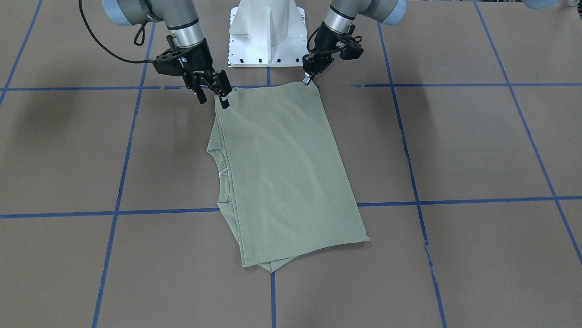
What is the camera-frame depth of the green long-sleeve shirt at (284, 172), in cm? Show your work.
Actual size ≈ 33.1 cm
Edges: (228, 190), (340, 153)
Apparent size = √((340 - 228)² + (190 - 153)²) = 118 px
Focal length ≈ 310 px
Distance from the camera = focal length × actual size / apparent size = 310 × 33.1 / 118 = 87.0 cm
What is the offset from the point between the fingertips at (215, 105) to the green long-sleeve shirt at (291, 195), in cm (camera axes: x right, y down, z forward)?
20.9, 24.6, -1.9
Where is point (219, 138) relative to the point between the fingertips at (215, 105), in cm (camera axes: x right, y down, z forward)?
0.4, 8.8, 3.8
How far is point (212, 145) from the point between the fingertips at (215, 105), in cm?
11.3
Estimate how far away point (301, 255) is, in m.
0.78
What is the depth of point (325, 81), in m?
1.02
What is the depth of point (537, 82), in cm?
106.4
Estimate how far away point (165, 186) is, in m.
0.84
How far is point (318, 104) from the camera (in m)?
0.97
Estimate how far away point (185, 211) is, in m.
0.82
